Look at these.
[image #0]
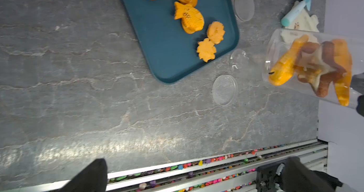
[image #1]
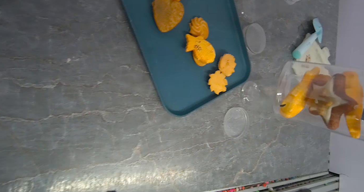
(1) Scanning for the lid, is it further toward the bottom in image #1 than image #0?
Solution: yes
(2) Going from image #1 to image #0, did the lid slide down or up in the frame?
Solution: up
